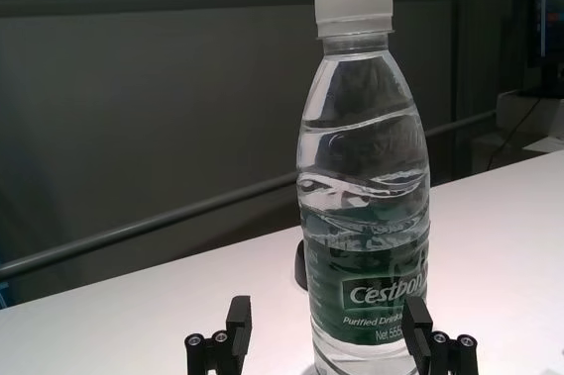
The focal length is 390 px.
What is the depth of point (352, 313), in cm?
18.7
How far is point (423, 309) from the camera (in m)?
0.163
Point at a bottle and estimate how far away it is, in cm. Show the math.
Location: (366, 194)
Opposite edges: (296, 186), (429, 187)
Size in the image = sqrt((429 - 296)^2 + (187 - 186)^2) = 133 px
Real size: about 6.1 cm
Depth = focal length * real size / size in the image = 390 * 6.1 / 133 = 17.9 cm
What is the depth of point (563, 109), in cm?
96.8
